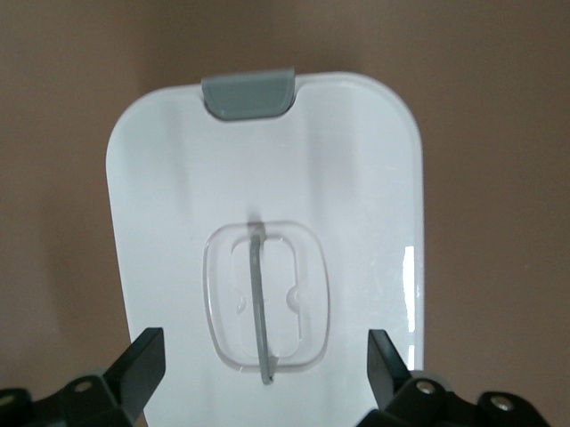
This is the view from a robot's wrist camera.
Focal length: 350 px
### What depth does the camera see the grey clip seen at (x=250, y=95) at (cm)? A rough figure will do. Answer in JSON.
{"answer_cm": 23}

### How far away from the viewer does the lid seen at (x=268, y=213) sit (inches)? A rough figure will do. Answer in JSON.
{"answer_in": 10}

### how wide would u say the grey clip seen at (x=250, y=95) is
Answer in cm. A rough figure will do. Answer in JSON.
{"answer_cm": 3}

